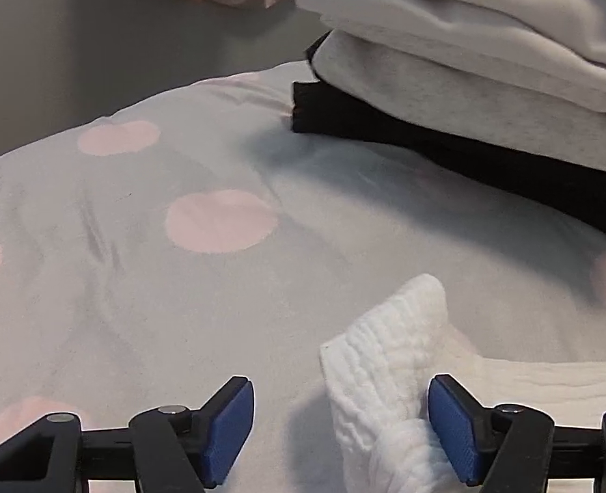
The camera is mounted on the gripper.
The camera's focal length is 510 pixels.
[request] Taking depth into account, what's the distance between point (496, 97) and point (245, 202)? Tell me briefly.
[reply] In the real scene, point (496, 97) and point (245, 202) are separated by 0.172 metres, point to point.
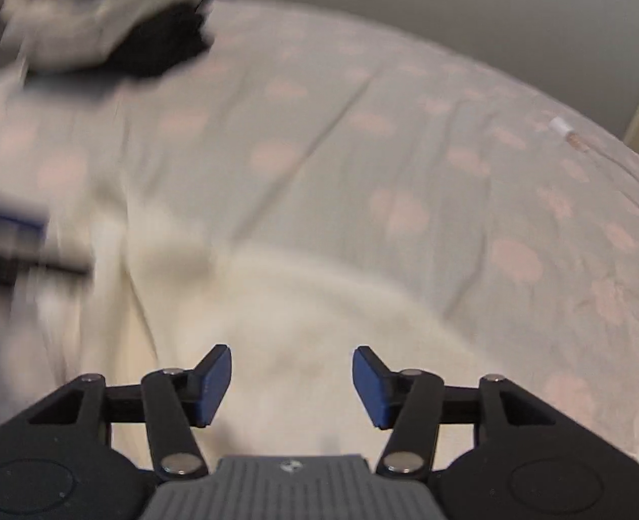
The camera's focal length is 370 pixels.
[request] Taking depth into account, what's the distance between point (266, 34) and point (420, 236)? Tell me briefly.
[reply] In the real scene, point (266, 34) and point (420, 236) are separated by 0.657 metres, point to point.
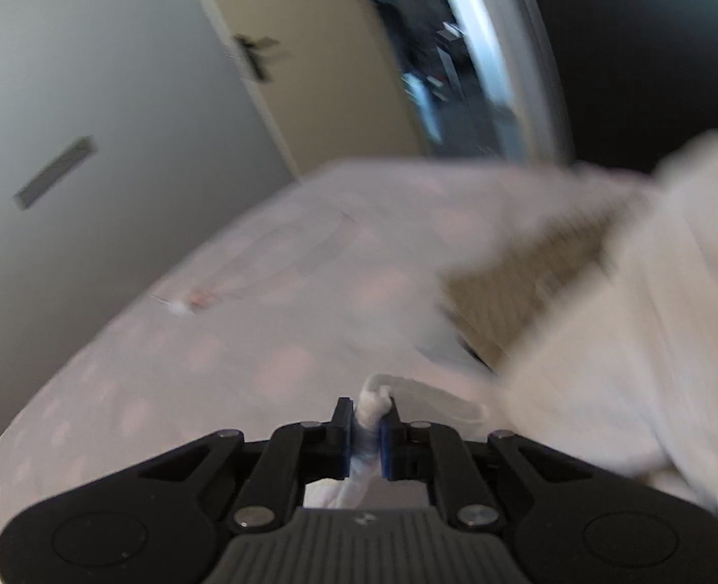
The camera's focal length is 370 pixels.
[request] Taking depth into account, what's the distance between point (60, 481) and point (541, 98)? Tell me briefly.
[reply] In the real scene, point (60, 481) and point (541, 98) are separated by 1.827 metres, point to point.
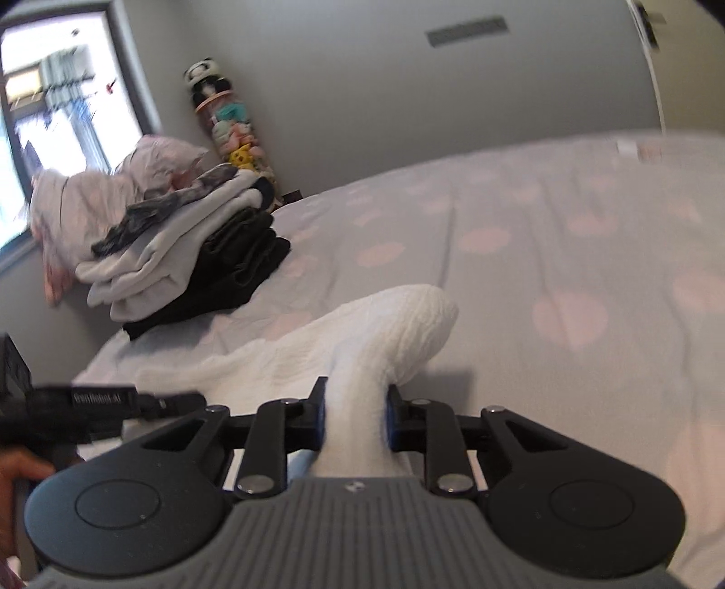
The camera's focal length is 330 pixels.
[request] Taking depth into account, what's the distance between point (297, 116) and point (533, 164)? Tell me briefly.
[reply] In the real scene, point (297, 116) and point (533, 164) are separated by 1.575 metres, point to point.
